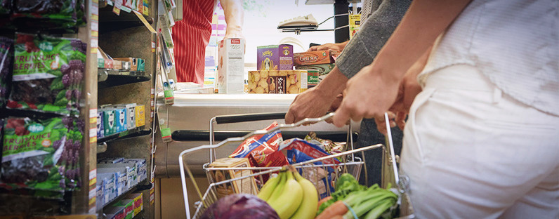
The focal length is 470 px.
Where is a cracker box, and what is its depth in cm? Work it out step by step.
Location: (278, 81)
Edges: (248, 82), (307, 81)
Span in the image = √((307 − 248)² + (82 − 81)²) = 59 px
Physical span ≈ 22.3 cm
Distance = focal length × physical span ÷ span in the image = 470 × 22.3 ÷ 59 = 177.6 cm
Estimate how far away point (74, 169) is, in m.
0.999
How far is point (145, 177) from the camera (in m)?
1.479
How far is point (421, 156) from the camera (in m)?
0.694
